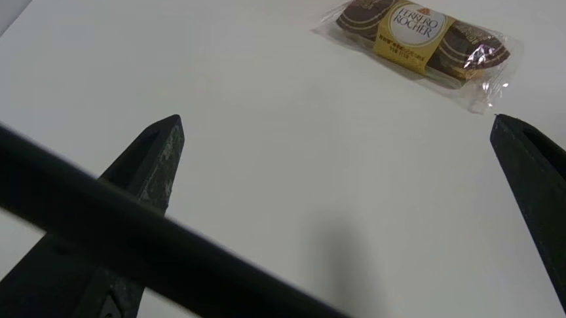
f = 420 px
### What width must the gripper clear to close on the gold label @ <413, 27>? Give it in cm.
Maybe 4.0 centimeters.

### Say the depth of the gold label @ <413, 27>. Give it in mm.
The gold label @ <413, 27> sits about 270 millimeters away.

